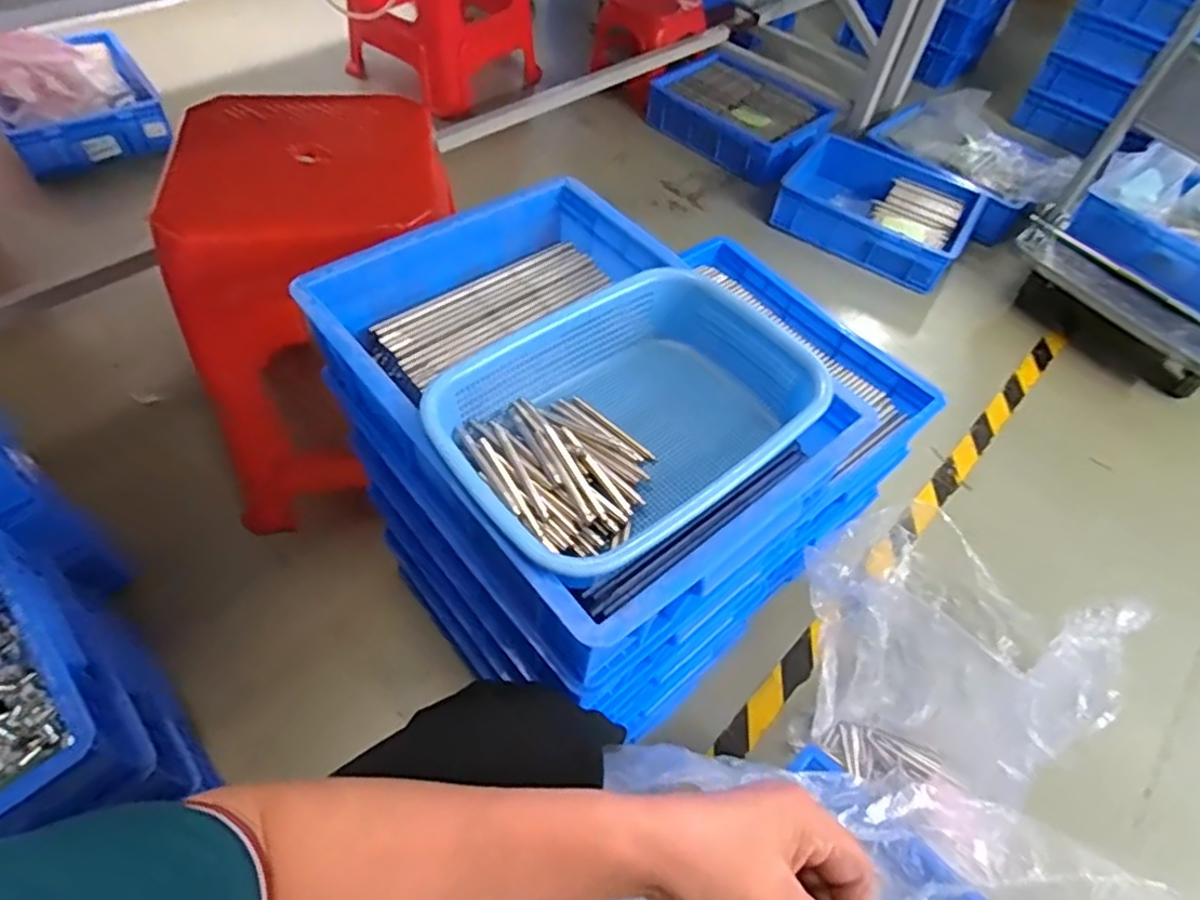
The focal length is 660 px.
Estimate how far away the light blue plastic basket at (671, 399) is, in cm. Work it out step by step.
Endpoints: (486, 517), (777, 324)
Physical size ≈ 27.9 cm
Apparent size = √((777 − 486)² + (517 − 324)²) = 349 px
Depth = focal length × physical size / apparent size = 660 × 27.9 / 349 = 52.8 cm
